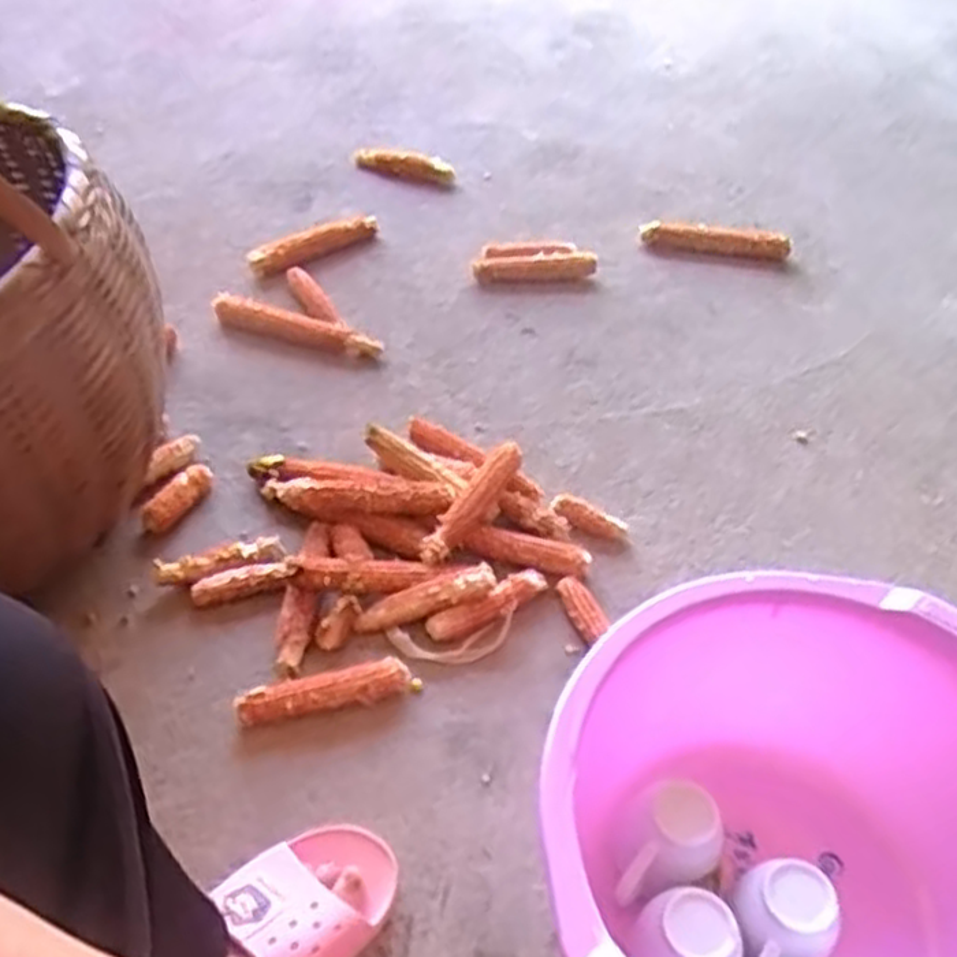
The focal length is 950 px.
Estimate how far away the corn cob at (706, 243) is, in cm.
127.2
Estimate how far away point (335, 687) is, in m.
0.776
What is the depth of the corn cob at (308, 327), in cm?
110.4
